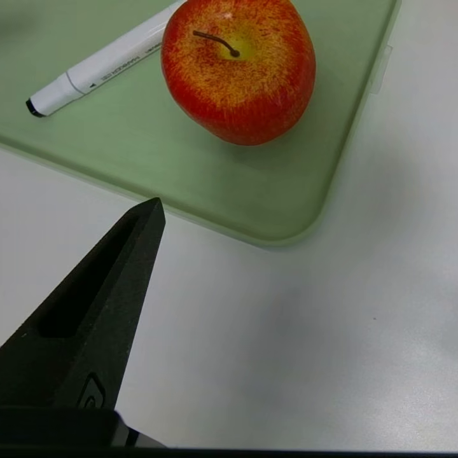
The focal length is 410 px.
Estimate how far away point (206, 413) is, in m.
0.26
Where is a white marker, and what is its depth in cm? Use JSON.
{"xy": [137, 43], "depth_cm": 26.2}
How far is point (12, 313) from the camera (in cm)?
28.7
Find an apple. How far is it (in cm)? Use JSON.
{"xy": [236, 42], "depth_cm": 19.9}
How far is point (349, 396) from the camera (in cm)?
24.3
